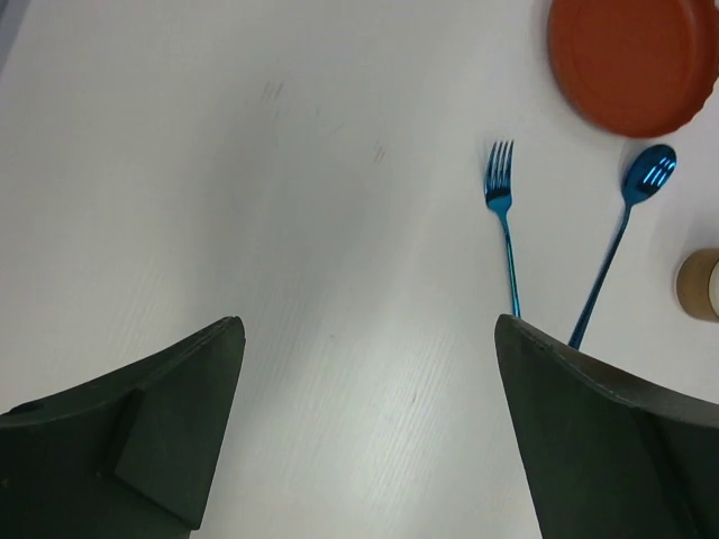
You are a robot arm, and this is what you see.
### Sorting by position in the frame with the highest in the image listed first, which of the shiny blue fork near (498,179) or the blue handle near (582,322) comes first?
[a] the shiny blue fork
[b] the blue handle
a

### In a horizontally flipped copy of this photo, which side would the blue spoon near (649,171) be on compared with the shiny blue fork near (498,179), left or right?
[a] left
[b] right
a

### If the camera image is displayed rotated a half-turn, which side, left or right, would the shiny blue fork near (498,179) be on relative to the blue spoon near (649,171)?
[a] left
[b] right
b

### Should a rope on the blue handle near (582,322) be pulled leftwards to centre it in the frame?
[a] yes
[b] no
a

### Would the blue handle near (582,322) be left of centre in a horizontally flipped copy of this image?
[a] no
[b] yes
b

